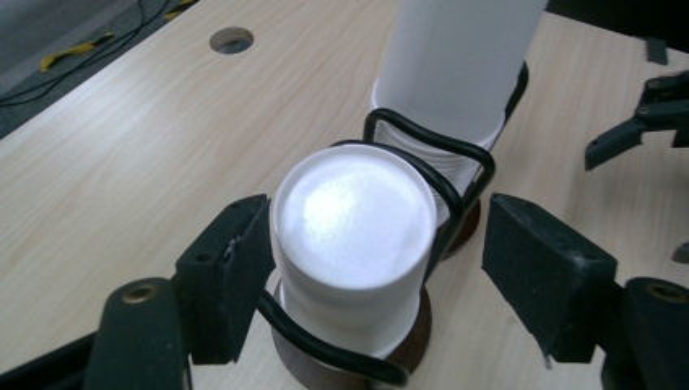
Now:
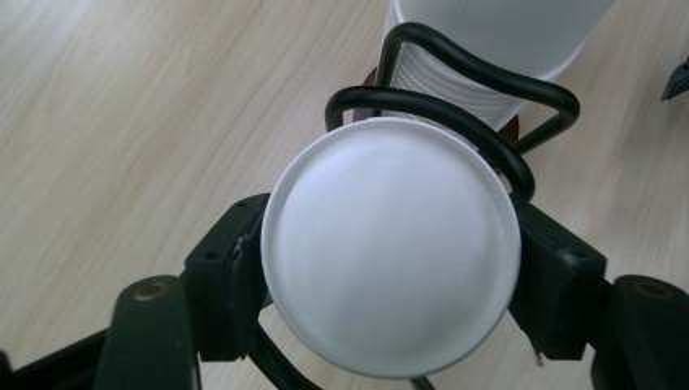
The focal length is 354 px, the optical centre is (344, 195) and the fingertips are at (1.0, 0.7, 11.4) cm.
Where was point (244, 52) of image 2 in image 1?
[263, 144]
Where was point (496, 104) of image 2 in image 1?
[447, 167]
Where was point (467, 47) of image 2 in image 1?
[420, 123]
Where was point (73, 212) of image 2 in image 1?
[101, 260]
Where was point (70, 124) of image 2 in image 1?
[114, 192]
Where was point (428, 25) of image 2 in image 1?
[393, 109]
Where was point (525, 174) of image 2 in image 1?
[456, 198]
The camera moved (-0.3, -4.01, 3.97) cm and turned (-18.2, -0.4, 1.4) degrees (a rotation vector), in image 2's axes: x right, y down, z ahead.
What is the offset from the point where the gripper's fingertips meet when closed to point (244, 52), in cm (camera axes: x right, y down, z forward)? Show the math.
In image 1: (263, 144)
Lens distortion: small
With the camera's turn undone = (263, 144) rotated by (18.2, 0.4, -1.4) degrees = (255, 22)
Disparity in y = 22 - 52 = -30 px
Pixels from centre = 22 - 195 = -173 px
Depth = (focal length × move down - pixels from centre × move ahead) / disparity = (354 × (-4.01) - (-173) × 3.97) / (-30) = (-1419.54 - (-686.81)) / (-30) = -732.73 / (-30) = 24.4 cm
Right of the camera = (x - centre x) × depth / focal length = (244 - 344) × 24.4 / 354 = -6.9 cm
Down from the camera = (y - centre y) × depth / focal length = (52 - 195) × 24.4 / 354 = -9.9 cm
Offset = (right, down, depth) - fingertips = (-6.9, -9.9, 24.4) - (1.0, 0.7, 11.4) = (-7.9, -10.6, 13.0) cm
Would the fingertips close on that exact spot? no
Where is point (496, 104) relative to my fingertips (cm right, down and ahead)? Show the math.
In image 1: (447, 167)
Lens distortion: small
With the camera's turn undone = (447, 167) rotated by (18.2, 0.4, -1.4) degrees = (456, 44)
Disparity in y = 44 - 104 = -60 px
Pixels from centre = 44 - 195 = -151 px
Depth = (focal length × move down - pixels from centre × move ahead) / disparity = (354 × (-4.01) - (-151) × 3.97) / (-60) = (-1419.54 - (-599.47)) / (-60) = -820.07 / (-60) = 13.7 cm
Right of the camera = (x - centre x) × depth / focal length = (496 - 344) × 13.7 / 354 = 5.9 cm
Down from the camera = (y - centre y) × depth / focal length = (104 - 195) × 13.7 / 354 = -3.5 cm
Offset = (right, down, depth) - fingertips = (5.9, -3.5, 13.7) - (1.0, 0.7, 11.4) = (4.9, -4.2, 2.3) cm
Would the fingertips close on that exact spot? no
